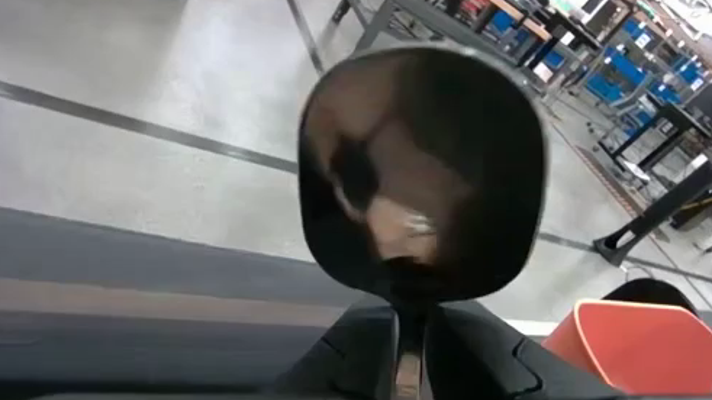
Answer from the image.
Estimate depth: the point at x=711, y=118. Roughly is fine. 4.4 m, roughly.
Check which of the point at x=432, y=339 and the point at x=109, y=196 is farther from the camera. The farther one is the point at x=109, y=196.
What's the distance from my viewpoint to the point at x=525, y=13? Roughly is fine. Maybe 3.4 m.
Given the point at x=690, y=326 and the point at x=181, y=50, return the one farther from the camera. The point at x=181, y=50, by depth.
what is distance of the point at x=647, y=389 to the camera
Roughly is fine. Estimated at 0.3 m.
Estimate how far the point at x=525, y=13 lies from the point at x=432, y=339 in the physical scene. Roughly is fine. Close to 3.8 m.
